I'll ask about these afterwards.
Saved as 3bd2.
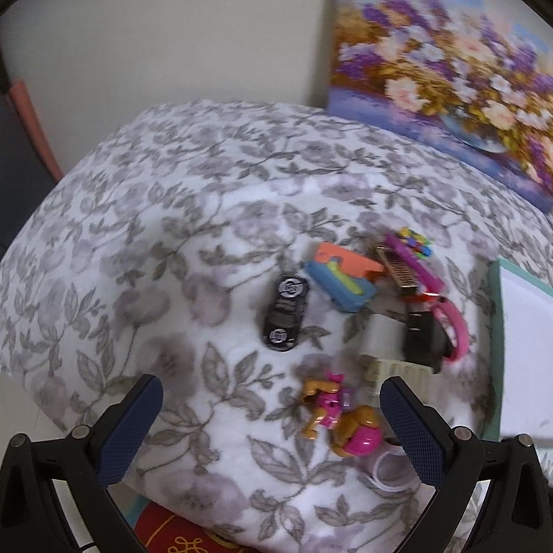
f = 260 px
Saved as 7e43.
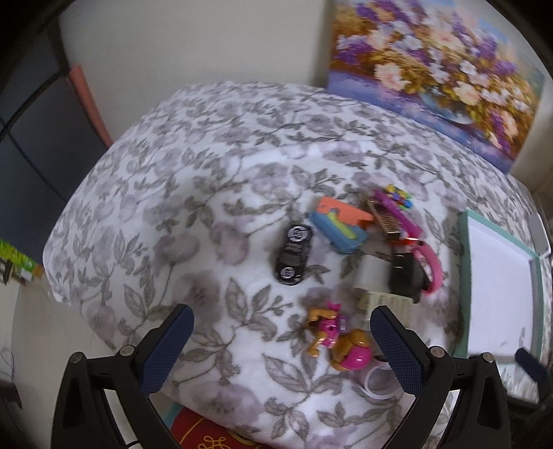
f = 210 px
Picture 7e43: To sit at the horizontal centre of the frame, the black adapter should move left.
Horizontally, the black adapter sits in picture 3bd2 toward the right.
